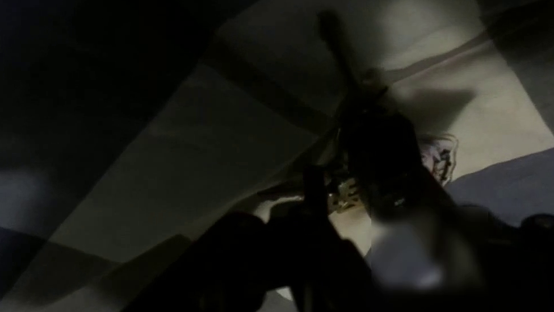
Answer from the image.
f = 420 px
Prompt: What's the camera's distance to the plaid blanket at (148, 171), in metres? Just the number.
Response: 0.136

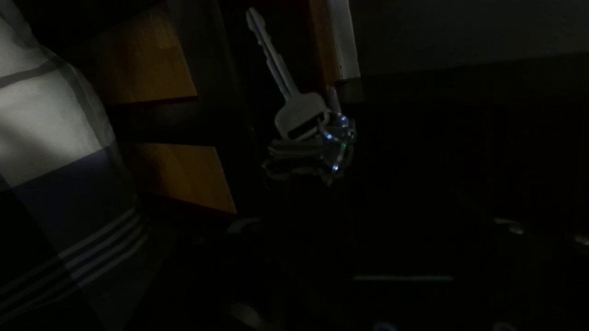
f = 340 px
Prompt: What's the camera's distance to the surface at (19, 56), in metres? Just the number.
Response: 0.249

